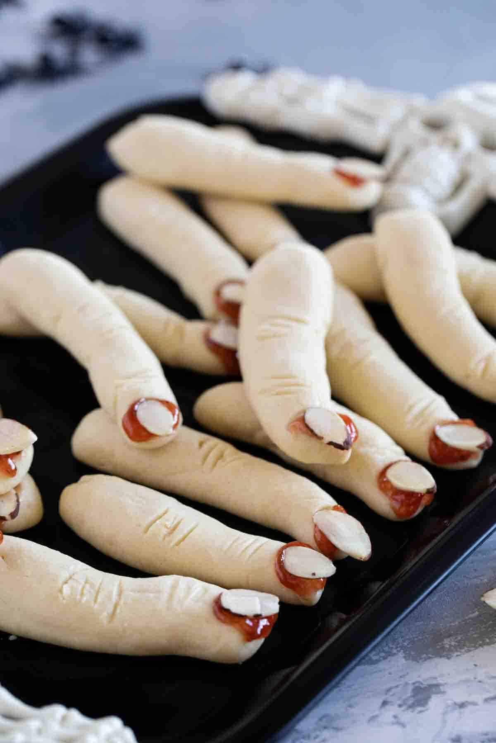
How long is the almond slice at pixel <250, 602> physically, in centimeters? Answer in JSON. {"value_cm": 1.6}
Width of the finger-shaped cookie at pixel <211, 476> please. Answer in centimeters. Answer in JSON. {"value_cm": 1.9}
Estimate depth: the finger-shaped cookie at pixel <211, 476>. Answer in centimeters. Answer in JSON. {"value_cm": 46.2}
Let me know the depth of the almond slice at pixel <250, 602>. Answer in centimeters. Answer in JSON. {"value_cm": 41.0}
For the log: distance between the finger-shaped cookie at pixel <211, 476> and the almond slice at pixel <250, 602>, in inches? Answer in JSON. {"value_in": 2.4}
